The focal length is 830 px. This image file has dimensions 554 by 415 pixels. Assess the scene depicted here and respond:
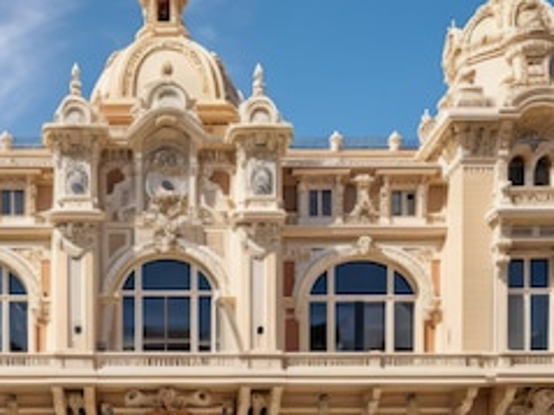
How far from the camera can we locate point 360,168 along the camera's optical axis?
38.2 meters

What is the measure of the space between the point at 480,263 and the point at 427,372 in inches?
210

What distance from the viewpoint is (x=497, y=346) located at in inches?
1391

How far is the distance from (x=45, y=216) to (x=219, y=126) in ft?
33.3

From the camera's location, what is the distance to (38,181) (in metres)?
36.3

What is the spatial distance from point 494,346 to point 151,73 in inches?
835

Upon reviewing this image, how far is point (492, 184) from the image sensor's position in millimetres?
36786

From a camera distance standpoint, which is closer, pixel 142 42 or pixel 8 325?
pixel 8 325

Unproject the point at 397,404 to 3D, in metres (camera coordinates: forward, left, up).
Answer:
(35.36, -4.94, -8.26)

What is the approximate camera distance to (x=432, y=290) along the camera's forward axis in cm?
3744

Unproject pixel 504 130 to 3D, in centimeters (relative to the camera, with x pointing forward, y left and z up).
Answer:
(3656, -930, 312)

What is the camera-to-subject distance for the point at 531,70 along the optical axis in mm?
38348

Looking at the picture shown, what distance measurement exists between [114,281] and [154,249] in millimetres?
2212

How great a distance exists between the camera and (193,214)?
36251mm

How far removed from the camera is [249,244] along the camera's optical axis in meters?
35.5

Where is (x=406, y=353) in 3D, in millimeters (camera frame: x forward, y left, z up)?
(34899, -5224, -6025)

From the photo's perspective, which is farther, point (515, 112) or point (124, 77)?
point (124, 77)

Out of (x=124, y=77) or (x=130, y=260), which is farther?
(x=124, y=77)

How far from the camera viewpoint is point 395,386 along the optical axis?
34.1 m

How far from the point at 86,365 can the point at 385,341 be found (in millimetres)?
13167

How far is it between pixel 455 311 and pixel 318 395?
267 inches
